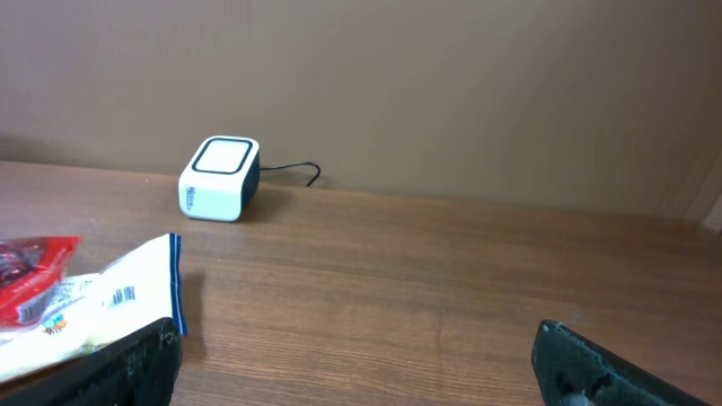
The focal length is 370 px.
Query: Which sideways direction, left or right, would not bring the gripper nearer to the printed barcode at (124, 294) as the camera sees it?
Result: right
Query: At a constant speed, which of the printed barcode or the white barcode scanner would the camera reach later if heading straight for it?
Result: the white barcode scanner
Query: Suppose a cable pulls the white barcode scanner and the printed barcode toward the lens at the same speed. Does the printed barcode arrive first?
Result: yes
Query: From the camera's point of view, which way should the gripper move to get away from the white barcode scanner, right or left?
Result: right
